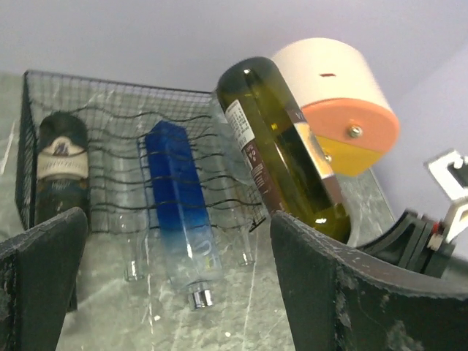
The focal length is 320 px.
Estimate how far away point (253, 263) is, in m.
0.556
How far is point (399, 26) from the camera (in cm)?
62.2
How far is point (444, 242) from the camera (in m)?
0.229
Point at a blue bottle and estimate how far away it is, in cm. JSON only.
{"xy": [188, 241], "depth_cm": 44.9}
